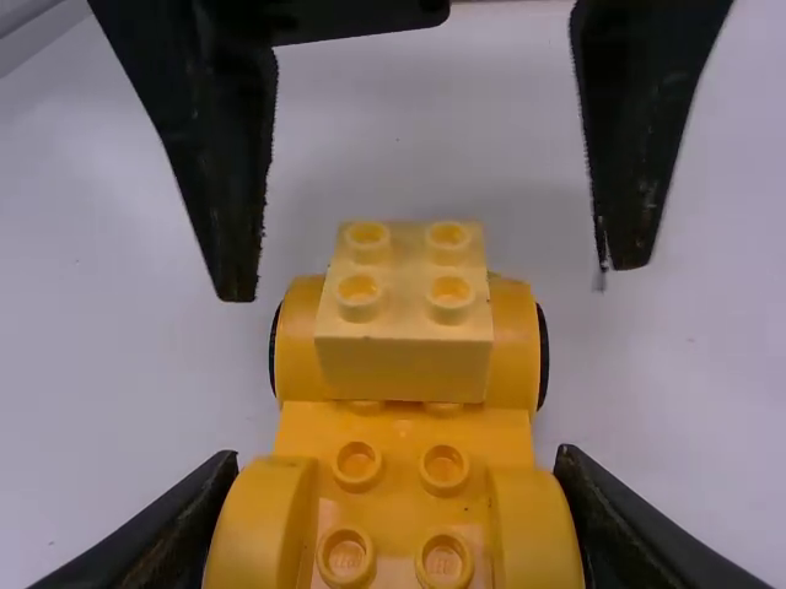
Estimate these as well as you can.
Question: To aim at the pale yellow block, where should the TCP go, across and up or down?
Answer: Approximately 0.002 m right and 0.027 m up.

